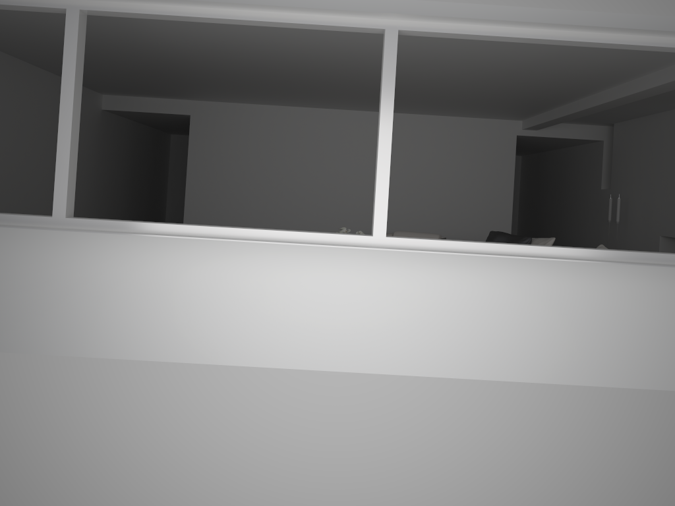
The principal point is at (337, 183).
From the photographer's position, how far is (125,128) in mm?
10292

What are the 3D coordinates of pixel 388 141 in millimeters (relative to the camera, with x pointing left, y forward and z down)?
(-312, 3547, -253)

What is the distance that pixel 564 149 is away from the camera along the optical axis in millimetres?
10846

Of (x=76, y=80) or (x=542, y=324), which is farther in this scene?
(x=542, y=324)

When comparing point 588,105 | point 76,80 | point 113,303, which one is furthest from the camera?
point 588,105

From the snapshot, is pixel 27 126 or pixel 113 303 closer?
pixel 113 303

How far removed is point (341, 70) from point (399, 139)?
315 cm

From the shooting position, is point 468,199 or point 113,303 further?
point 468,199

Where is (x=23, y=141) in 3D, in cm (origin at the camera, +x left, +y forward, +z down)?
(375, 693, -50)

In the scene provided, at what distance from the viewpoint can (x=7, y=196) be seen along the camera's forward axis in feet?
21.8

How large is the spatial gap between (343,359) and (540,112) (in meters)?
5.73

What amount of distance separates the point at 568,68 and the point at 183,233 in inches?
158

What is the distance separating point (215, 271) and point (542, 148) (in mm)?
8870

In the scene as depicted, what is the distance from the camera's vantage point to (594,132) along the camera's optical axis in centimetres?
929

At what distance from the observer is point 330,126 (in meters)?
9.24

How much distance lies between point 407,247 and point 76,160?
6.98 ft

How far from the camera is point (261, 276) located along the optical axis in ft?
12.6

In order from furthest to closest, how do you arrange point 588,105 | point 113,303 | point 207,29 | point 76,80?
1. point 588,105
2. point 207,29
3. point 113,303
4. point 76,80

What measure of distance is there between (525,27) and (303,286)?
216 cm

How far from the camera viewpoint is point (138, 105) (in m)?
9.20

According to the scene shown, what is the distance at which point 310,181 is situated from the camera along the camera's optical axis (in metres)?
9.22

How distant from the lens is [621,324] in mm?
3865

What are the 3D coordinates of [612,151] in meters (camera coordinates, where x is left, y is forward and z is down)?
(-4.39, 9.29, -0.52)
